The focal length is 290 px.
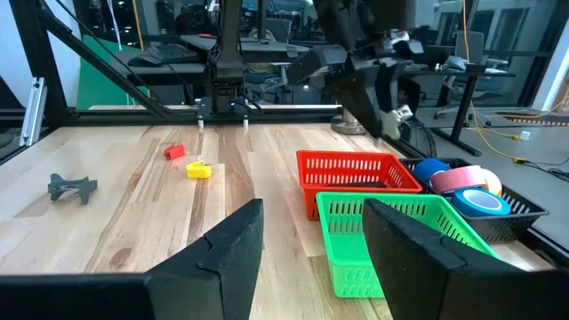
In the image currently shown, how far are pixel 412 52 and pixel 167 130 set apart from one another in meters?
0.547

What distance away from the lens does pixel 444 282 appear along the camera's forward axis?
0.060 meters

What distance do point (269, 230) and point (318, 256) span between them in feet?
0.233

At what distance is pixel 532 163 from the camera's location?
274.7 cm

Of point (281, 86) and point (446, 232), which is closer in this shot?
point (446, 232)

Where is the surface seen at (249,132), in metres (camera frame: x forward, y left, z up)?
(0.681, 0.092, 0.065)

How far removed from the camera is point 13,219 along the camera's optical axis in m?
0.356

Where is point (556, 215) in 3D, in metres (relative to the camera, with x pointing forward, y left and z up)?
(1.996, -1.862, -0.384)

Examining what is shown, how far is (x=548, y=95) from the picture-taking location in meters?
3.485

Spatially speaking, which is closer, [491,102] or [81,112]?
[81,112]

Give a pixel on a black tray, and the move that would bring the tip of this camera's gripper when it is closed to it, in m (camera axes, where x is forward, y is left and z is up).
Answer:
(513, 216), offset (0.216, -0.244, -0.045)

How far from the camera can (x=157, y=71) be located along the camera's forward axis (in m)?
1.035

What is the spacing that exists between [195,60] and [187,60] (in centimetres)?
3.3

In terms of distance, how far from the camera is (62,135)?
611 millimetres

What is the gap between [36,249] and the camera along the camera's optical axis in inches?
12.31

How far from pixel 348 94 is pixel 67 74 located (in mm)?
3316

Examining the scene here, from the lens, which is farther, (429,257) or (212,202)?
(212,202)

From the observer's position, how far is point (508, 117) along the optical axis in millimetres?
3834
